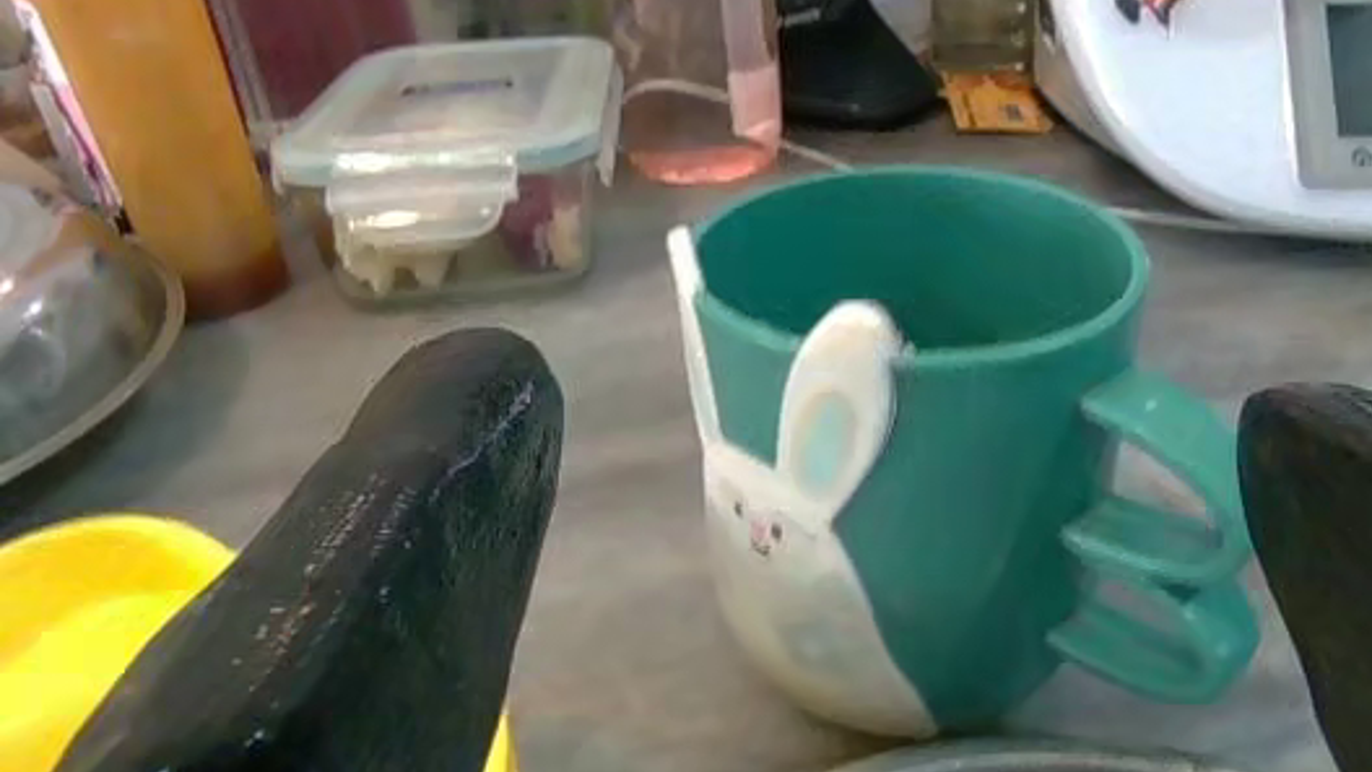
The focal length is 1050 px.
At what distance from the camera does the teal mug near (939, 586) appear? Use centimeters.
The teal mug near (939, 586) sits about 16.9 cm away.
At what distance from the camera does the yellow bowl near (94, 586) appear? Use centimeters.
The yellow bowl near (94, 586) sits about 17.7 cm away.
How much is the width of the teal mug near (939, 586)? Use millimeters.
roughly 83 mm
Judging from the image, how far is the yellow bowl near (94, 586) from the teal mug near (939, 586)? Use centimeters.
Around 14.3 cm, point to point.
